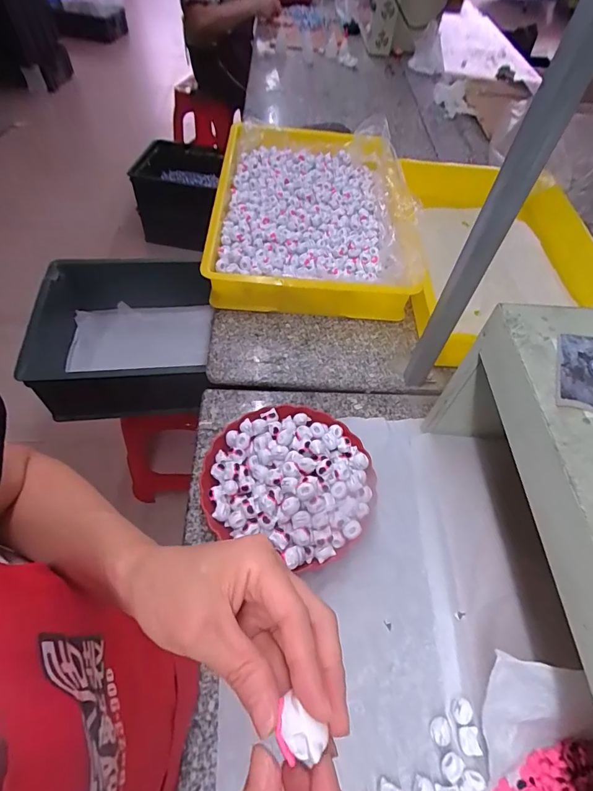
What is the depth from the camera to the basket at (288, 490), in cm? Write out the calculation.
Edges: (199, 487), (375, 487)
Actual size across the line of sight ≈ 25.7 cm
Size in pixels = 375 - 199 = 176 px
Focal length ≈ 410 px
Distance = focal length · actual size / size in pixels = 410 · 25.7 / 176 = 59.9 cm
